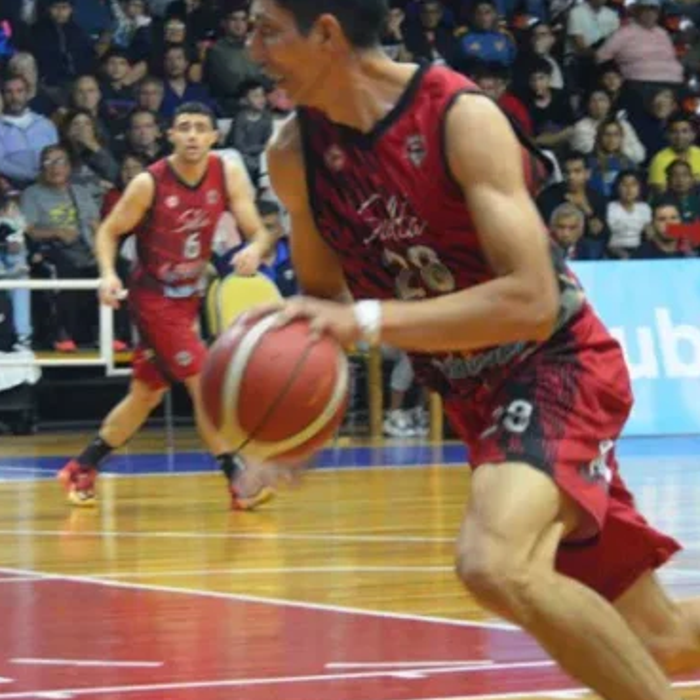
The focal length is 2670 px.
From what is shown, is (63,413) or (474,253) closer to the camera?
(474,253)

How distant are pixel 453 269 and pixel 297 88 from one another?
0.46 metres

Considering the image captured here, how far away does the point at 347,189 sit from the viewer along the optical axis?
5129mm

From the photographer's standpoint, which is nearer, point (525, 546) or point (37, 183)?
point (525, 546)

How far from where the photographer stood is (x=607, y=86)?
21.6 m

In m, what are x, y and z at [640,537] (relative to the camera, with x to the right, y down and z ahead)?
(0.56, 0.36, 5.11)

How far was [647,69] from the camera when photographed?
2232 cm

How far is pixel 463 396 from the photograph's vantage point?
17.0 ft

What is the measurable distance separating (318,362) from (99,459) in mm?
8042

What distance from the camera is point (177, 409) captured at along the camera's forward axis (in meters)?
20.0

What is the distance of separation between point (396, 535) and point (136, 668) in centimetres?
395

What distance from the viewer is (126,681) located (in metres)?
6.96

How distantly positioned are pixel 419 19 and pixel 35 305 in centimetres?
518

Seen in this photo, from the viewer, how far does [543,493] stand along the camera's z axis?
16.1 ft

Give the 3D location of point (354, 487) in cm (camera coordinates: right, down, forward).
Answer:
(2, 71, 1375)

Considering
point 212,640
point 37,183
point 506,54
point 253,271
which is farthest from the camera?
point 506,54

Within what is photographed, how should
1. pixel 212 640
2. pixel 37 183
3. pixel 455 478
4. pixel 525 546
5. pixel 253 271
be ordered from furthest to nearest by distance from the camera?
1. pixel 37 183
2. pixel 455 478
3. pixel 253 271
4. pixel 212 640
5. pixel 525 546

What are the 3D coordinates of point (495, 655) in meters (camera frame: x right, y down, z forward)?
(0.40, 0.85, 7.41)

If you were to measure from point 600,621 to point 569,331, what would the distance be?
63cm

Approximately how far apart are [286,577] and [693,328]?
8083mm

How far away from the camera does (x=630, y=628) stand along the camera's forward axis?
5.16 metres

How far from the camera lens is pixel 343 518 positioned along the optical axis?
12.0m

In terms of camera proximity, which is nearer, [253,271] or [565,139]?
[253,271]
